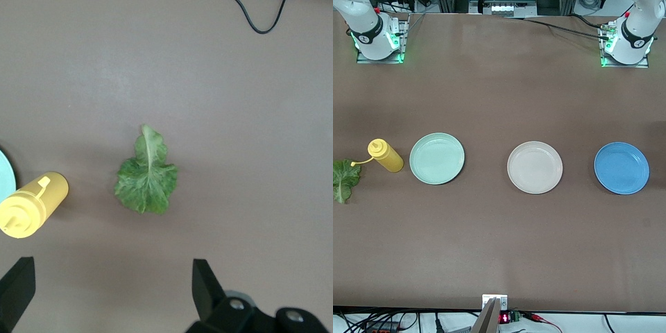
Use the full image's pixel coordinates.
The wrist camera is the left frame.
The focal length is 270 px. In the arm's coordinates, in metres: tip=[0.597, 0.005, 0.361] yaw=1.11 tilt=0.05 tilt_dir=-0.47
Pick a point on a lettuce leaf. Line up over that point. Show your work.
Lettuce leaf: pixel (146, 179)
Spot straight below the gripper: (127, 168)
Offset right in the picture ≈ 0.038 m
Offset up in the picture ≈ -0.019 m
Picture right, in the arm's axes = (cos(yaw), sin(yaw)) = (cos(1.11), sin(1.11)) = (0.445, 0.896)
Picture up, in the arm's axes = (-sin(yaw), cos(yaw)) = (-0.896, 0.445)
Move = offset right × picture right + offset up × picture up = 0.038 × (0.445, 0.896) + (-0.019) × (-0.896, 0.445) = (0.034, 0.026) m
Target = tip + move = (0.597, 0.005) + (0.034, 0.026) = (0.631, 0.031) m
Distance to move = √(0.034² + 0.026²) = 0.043 m
Lined up before the move (within 0.02 m)? 0.043 ≥ 0.02, so no
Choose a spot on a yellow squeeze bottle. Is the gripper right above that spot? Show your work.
Yellow squeeze bottle: pixel (31, 206)
Spot straight below the gripper: (127, 168)
Offset right in the picture ≈ -0.128 m
Offset up in the picture ≈ -0.024 m
Picture right, in the arm's axes = (cos(yaw), sin(yaw)) = (cos(1.11), sin(1.11)) = (0.445, 0.896)
Picture up, in the arm's axes = (-sin(yaw), cos(yaw)) = (-0.896, 0.445)
Move = offset right × picture right + offset up × picture up = -0.128 × (0.445, 0.896) + (-0.024) × (-0.896, 0.445) = (-0.035, -0.125) m
Target = tip + move = (0.597, 0.005) + (-0.035, -0.125) = (0.562, -0.120) m
Distance to move = √((-0.035)² + (-0.125)²) = 0.130 m
Lined up (within 0.02 m)? 0.130 ≥ 0.02, so no
